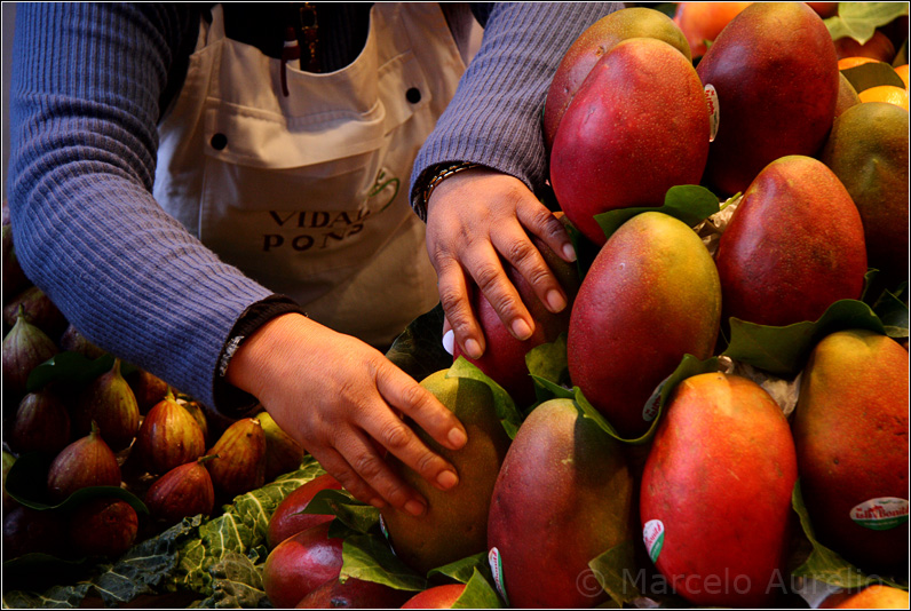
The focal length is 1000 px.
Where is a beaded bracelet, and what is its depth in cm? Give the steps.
Position in the image: (444, 176)
Edges: (424, 193), (469, 161)
Apparent size = √((469 − 424)² + (193 − 161)²) = 55 px
Actual size ≈ 4.7 cm
Distance from the camera = focal length × actual size ÷ apparent size = 1000 × 4.7 ÷ 55 = 85.5 cm
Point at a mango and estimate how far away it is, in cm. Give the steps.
Position in the image: (856, 446)
Edges: (849, 330), (863, 568)
Apparent size = √((863 − 849)² + (568 − 330)²) = 238 px
Actual size ≈ 13.4 cm
Distance from the camera = focal length × actual size ÷ apparent size = 1000 × 13.4 ÷ 238 = 56.3 cm
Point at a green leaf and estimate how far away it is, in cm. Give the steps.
Position in the image: (795, 338)
Edges: (725, 355), (876, 315)
Apparent size = √((876 − 725)² + (355 − 315)²) = 156 px
Actual size ≈ 9.2 cm
Distance from the camera = focal length × actual size ÷ apparent size = 1000 × 9.2 ÷ 156 = 59.0 cm
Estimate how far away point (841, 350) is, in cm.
57.4
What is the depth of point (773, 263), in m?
0.593
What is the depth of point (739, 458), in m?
0.550
